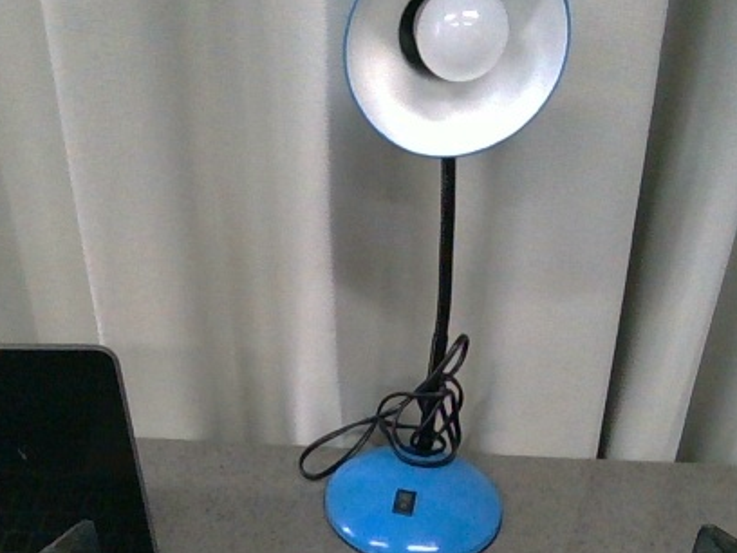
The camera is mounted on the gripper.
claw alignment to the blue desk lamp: 63 millimeters to the right; 45 millimeters up
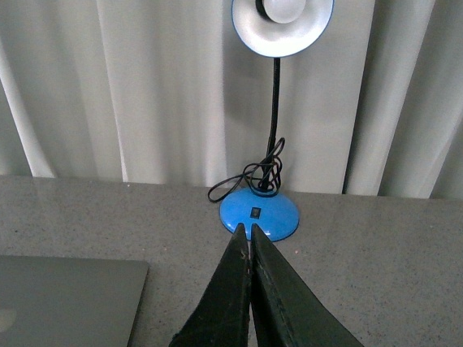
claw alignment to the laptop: 237 millimeters to the left; 289 millimeters down
